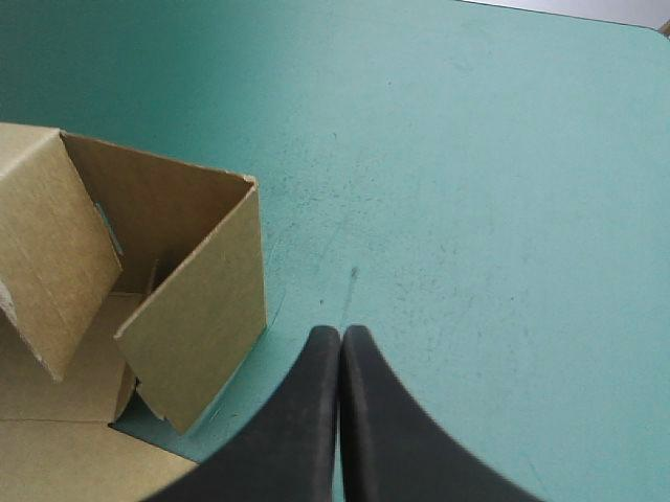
Measured from the camera, the closer of the point at (642,317) and the point at (258,466) is the point at (258,466).
Measured from the camera, the closer of the point at (220,156) and the point at (399,409) is the point at (399,409).
The z-distance from the camera to the point at (654,213) is 47.9 cm.
From the lens, the point at (539,150) is about 50.6 cm away.
